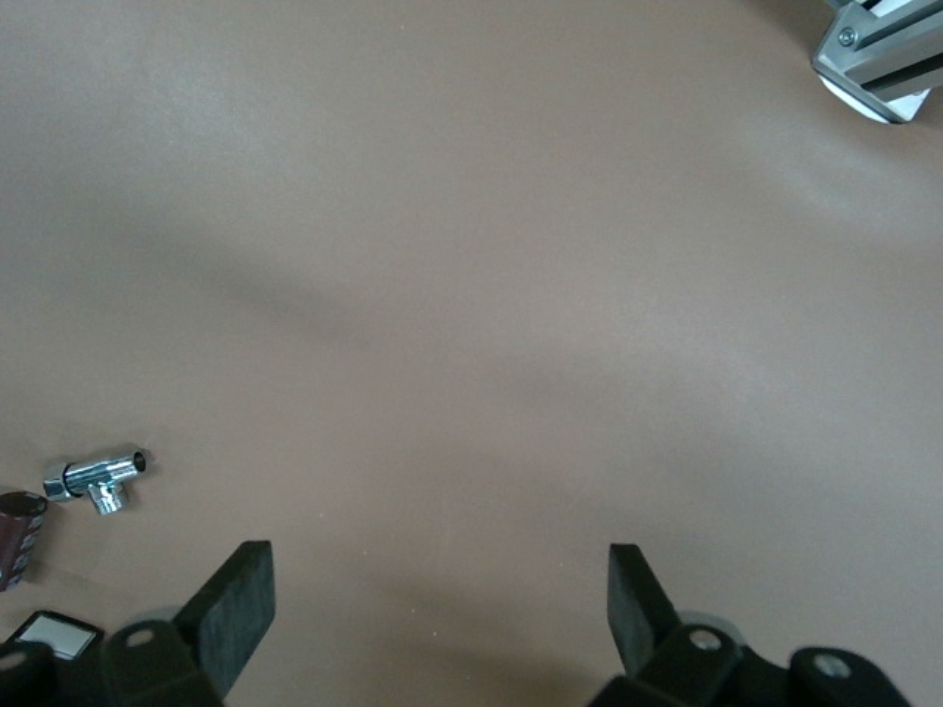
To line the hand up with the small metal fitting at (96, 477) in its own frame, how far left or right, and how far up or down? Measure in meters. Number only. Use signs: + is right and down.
-0.243, 0.035
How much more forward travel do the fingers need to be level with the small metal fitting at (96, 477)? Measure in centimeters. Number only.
21.0
